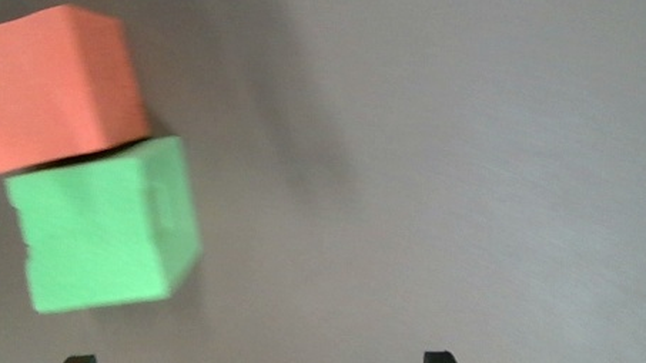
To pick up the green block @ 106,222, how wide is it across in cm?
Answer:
I'd put it at 7.8 centimetres.
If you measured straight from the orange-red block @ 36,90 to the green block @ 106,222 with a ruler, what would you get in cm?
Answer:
Close to 6.0 centimetres.
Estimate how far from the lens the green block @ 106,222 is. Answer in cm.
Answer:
Maybe 22.0 centimetres.
